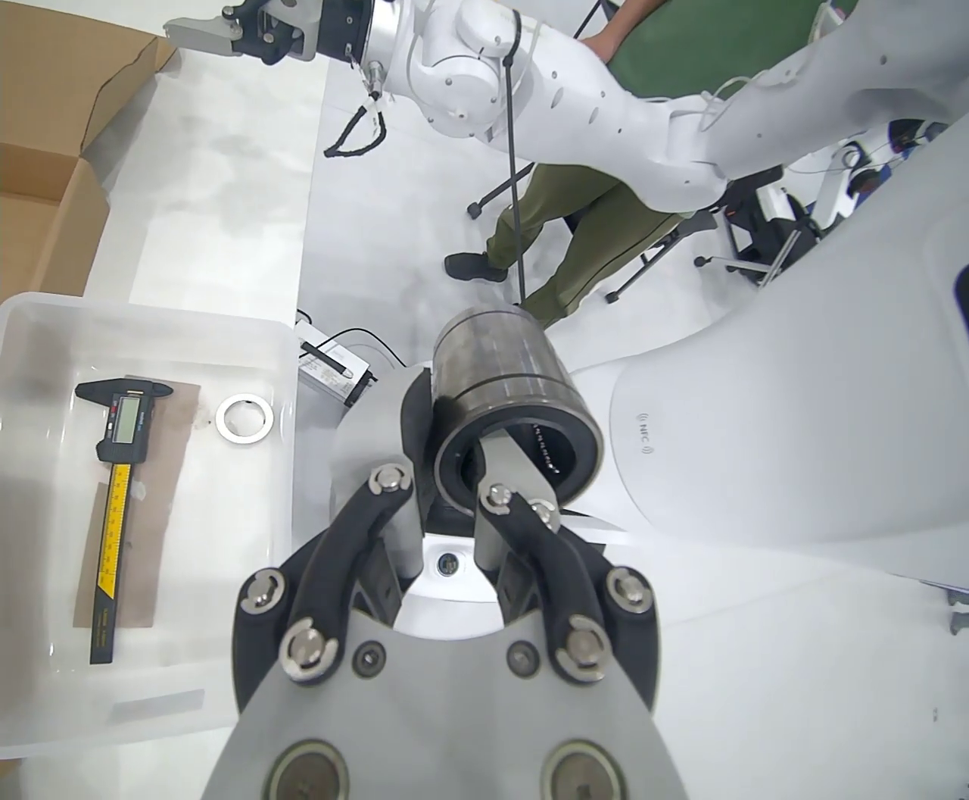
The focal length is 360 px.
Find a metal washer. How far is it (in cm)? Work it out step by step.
Pixel: (222, 419)
Endpoints: (244, 393), (244, 445)
Apparent span = 445 - 393 = 52 px
Actual span ≈ 5.1 cm
Distance from the camera = focal length · actual span / apparent span = 360 · 5.1 / 52 = 35.3 cm
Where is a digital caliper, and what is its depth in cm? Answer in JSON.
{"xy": [116, 486], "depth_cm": 29.1}
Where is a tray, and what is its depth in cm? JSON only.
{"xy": [153, 320], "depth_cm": 27.2}
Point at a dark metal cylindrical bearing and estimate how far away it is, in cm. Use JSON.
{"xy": [507, 379], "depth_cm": 11.5}
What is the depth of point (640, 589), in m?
0.07
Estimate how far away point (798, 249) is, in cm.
205.9
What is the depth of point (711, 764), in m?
1.40
